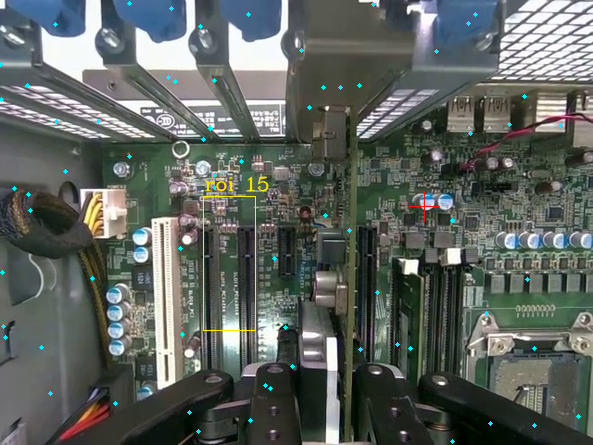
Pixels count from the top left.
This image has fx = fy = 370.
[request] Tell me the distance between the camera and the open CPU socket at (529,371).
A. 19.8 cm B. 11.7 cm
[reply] A.
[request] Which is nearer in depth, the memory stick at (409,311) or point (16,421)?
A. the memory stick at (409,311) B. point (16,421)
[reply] B.
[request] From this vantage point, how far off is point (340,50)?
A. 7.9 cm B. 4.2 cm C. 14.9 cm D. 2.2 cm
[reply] A.
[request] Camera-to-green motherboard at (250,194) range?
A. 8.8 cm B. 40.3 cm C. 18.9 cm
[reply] C.
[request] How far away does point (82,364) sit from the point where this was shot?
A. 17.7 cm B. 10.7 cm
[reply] A.
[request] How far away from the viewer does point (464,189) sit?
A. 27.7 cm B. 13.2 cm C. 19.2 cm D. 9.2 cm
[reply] C.
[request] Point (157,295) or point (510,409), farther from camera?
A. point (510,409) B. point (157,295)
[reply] B.
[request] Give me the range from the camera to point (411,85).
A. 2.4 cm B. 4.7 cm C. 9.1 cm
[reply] C.
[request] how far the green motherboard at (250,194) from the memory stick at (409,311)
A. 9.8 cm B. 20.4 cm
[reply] A.
